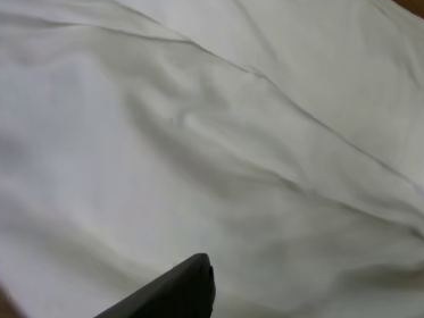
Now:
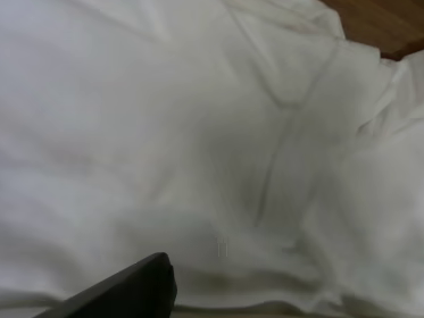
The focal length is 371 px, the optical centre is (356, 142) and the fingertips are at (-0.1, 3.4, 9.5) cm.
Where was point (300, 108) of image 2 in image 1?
out of view
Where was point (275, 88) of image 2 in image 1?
[418, 76]
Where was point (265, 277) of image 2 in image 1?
[400, 204]
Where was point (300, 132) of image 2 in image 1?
out of view
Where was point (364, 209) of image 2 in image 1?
out of view
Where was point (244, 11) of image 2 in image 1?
[403, 32]
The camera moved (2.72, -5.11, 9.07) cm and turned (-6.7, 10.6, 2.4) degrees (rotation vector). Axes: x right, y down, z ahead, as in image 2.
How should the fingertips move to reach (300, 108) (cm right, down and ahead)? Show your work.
In image 1: out of view, so can't triangulate
Depth ≈ 16.5 cm
Right of the camera = (x - centre x) · depth / focal length = (300 - 356) · 16.5 / 371 = -2.5 cm
Down from the camera = (y - centre y) · depth / focal length = (108 - 142) · 16.5 / 371 = -1.5 cm
Offset = (right, down, depth) - fingertips = (-2.5, -1.5, 16.5) - (-0.1, 3.4, 9.5) = (-2.4, -4.9, 7.0) cm
Between the fingers? no
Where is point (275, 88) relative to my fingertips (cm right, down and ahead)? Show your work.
In image 1: (418, 76)
Lens distortion: small
Corrected for the turn = (418, 76) rotated by (6.7, -10.6, -2.4) degrees = (346, 30)
Parallax in x = 346 - 275 = 71 px
Pixels from centre = 346 - 356 = -10 px
Depth = (focal length · move right - pixels from centre · move ahead) / parallax = (371 · 2.72 - (-10) · 9.07) / 71 = (1009.12 - (-90.7)) / 71 = 1099.82 / 71 = 15.5 cm
Right of the camera = (x - centre x) · depth / focal length = (275 - 356) · 15.5 / 371 = -3.4 cm
Down from the camera = (y - centre y) · depth / focal length = (88 - 142) · 15.5 / 371 = -2.3 cm
Offset = (right, down, depth) - fingertips = (-3.4, -2.3, 15.5) - (-0.1, 3.4, 9.5) = (-3.3, -5.7, 6.0) cm
Between the fingers? no
